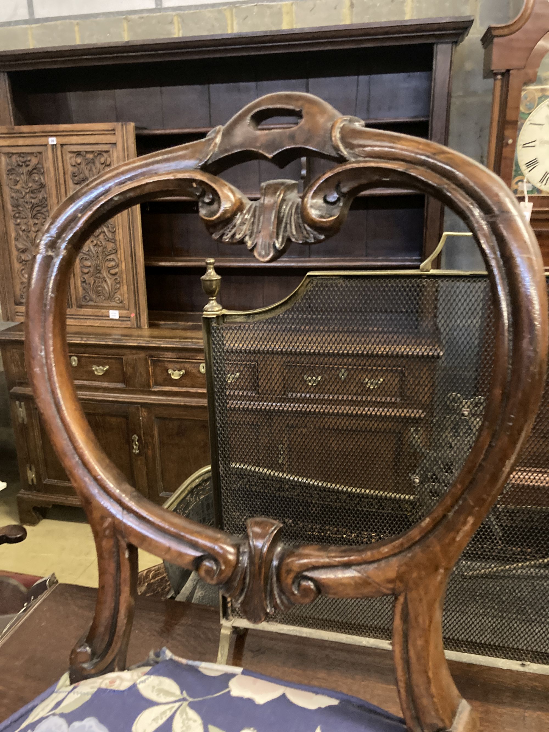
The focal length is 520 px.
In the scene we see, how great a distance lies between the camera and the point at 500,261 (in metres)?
0.32

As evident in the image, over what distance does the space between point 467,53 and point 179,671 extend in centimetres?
233

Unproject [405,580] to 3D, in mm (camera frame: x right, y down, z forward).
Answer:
(94, 155, 376)

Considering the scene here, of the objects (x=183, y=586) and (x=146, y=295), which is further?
(x=146, y=295)

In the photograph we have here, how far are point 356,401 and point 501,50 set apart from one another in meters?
1.39

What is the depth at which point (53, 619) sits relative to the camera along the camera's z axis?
2.51 ft

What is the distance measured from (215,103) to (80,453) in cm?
223

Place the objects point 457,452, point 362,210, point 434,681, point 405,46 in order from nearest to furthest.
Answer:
point 434,681 → point 457,452 → point 405,46 → point 362,210

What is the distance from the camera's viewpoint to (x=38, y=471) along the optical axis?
2336 millimetres

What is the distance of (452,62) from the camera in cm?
182

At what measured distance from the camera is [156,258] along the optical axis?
2.42 metres

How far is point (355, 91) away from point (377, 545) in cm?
222

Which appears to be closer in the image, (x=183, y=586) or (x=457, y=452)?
(x=457, y=452)

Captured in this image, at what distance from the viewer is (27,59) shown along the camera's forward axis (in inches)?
80.3

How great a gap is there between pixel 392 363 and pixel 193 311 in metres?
1.72

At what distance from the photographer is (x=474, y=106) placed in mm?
2094

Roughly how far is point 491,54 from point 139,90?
1.49 metres

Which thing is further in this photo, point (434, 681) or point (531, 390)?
point (434, 681)

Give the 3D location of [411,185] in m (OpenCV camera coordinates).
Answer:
(0.10, -0.13, 0.37)

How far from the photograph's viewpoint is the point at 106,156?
6.63 ft

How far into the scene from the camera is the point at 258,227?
39cm

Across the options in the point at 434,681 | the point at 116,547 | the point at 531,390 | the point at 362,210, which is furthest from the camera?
the point at 362,210

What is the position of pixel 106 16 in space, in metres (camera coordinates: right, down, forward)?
(-0.74, -1.54, 2.30)
